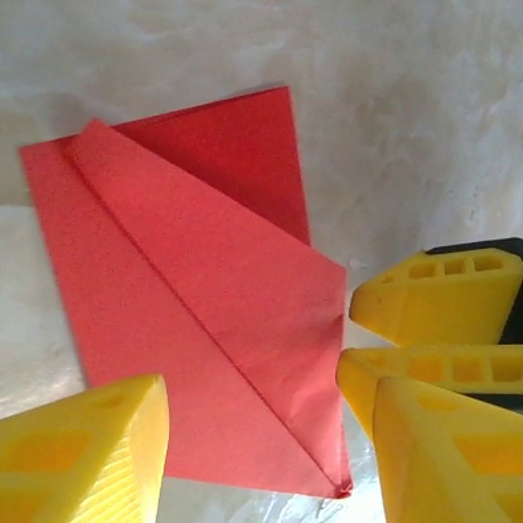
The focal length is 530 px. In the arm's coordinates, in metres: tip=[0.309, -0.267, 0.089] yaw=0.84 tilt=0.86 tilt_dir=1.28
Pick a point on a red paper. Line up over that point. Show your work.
Red paper: at (190, 276)
Going straight down, the gripper lands at: (77, 310)
Error right in the image ≈ 0.037 m
Error up in the image ≈ 0.004 m
Image right, in the arm's axes = (cos(yaw), sin(yaw)) = (cos(0.84), sin(0.84)) = (0.667, 0.745)
Image up, in the arm's axes = (-sin(yaw), cos(yaw)) = (-0.745, 0.667)
Move = error right × image right + error up × image up = 0.037 × (0.667, 0.745) + 0.004 × (-0.745, 0.667) = (0.022, 0.030) m
Target = tip + move = (0.309, -0.267) + (0.022, 0.030) = (0.331, -0.237) m
Distance to move = √(0.022² + 0.030²) = 0.037 m
Lined up already (within 0.02 m)? 0.037 ≥ 0.02, so no
